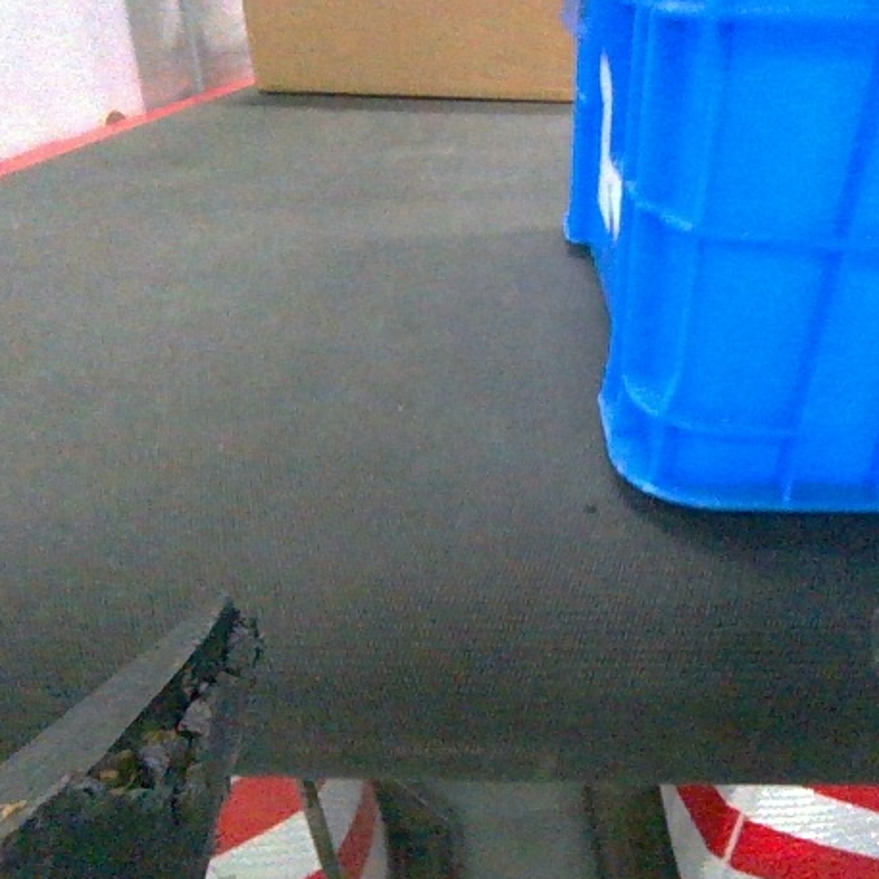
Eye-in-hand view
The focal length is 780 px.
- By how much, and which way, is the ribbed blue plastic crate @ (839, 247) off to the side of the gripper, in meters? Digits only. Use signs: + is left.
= -0.073
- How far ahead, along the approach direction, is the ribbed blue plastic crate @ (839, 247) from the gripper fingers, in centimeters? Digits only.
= 11.6
